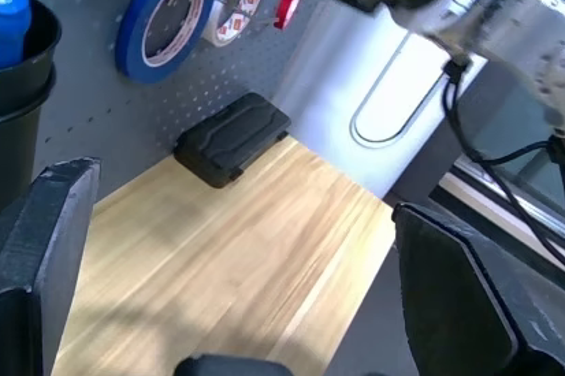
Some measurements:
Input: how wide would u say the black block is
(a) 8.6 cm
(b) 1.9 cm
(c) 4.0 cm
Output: a
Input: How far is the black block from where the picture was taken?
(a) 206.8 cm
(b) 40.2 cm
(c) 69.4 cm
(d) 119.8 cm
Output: c
